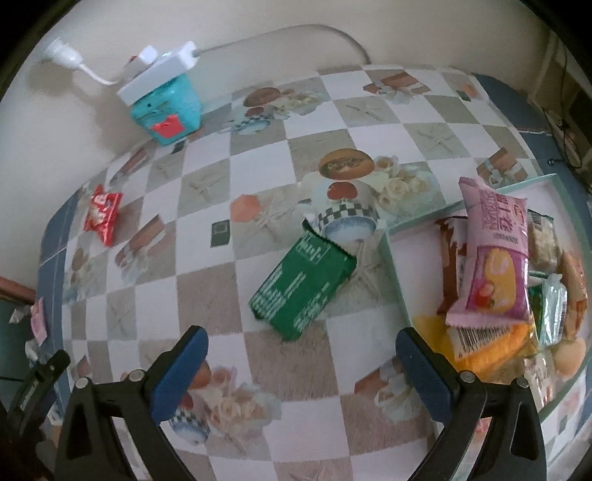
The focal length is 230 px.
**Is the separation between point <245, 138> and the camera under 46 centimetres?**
Yes.

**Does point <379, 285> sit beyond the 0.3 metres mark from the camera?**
No.

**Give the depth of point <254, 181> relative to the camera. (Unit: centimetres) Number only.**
21.3

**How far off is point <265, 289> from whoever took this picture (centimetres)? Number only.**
15.5

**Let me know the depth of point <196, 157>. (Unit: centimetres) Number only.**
24.2

